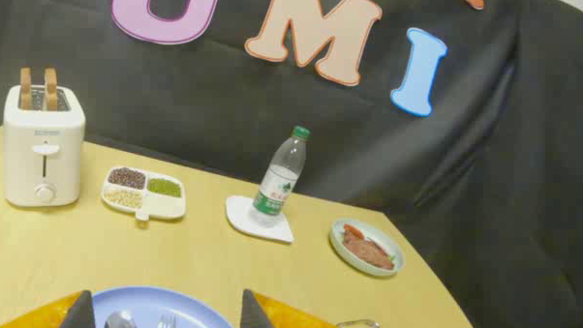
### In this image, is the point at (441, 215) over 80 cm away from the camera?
Yes.

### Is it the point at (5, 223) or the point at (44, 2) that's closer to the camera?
point at (5, 223)

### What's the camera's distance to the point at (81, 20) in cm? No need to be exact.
64

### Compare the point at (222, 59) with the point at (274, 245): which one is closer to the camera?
point at (274, 245)

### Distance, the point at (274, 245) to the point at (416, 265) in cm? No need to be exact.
44

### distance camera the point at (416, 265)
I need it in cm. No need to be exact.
77

